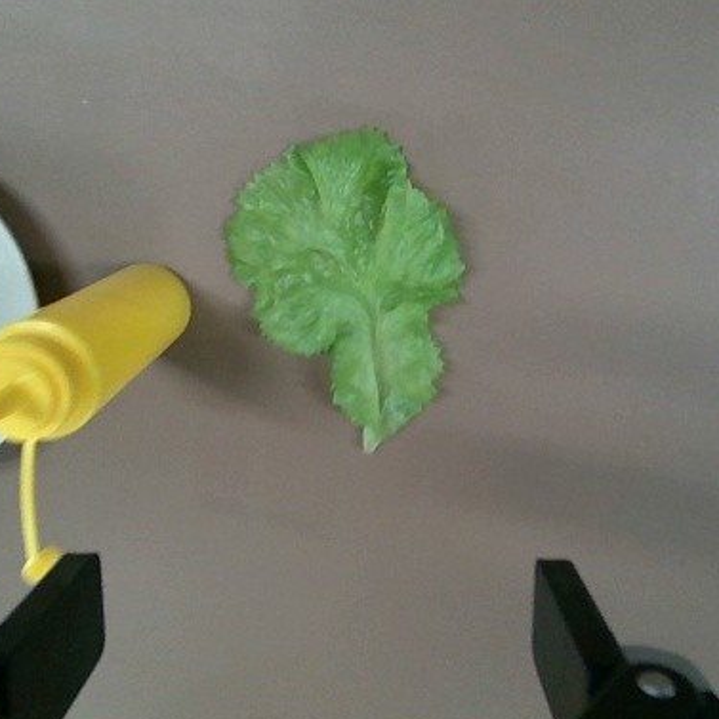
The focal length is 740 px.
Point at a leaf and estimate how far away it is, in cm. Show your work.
Position in the image: (349, 275)
Edge pixels: (270, 165), (439, 376)
Apparent size = sqrt((439 - 270)**2 + (376 - 165)**2) = 270 px
Actual size ~ 14.3 cm
Depth = focal length * actual size / apparent size = 740 * 14.3 / 270 = 39.2 cm
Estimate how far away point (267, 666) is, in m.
0.456
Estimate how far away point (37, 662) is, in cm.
12.1
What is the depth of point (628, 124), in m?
0.372
